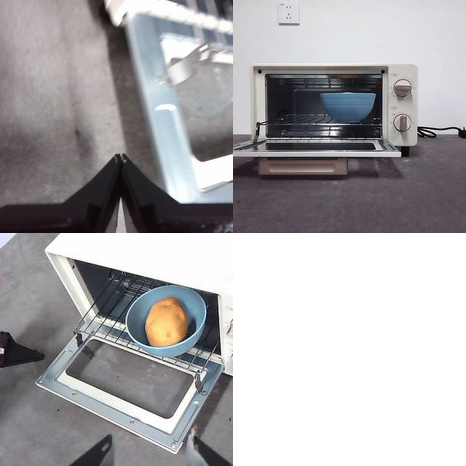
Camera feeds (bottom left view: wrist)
the oven @ (203, 257) position wrt fingertips (inches; positive means left and up and forward) = (-2.7, 2.6, 13.1)
fingertip-to-blue bowl @ (139, 318) distance (inches) = 15.7
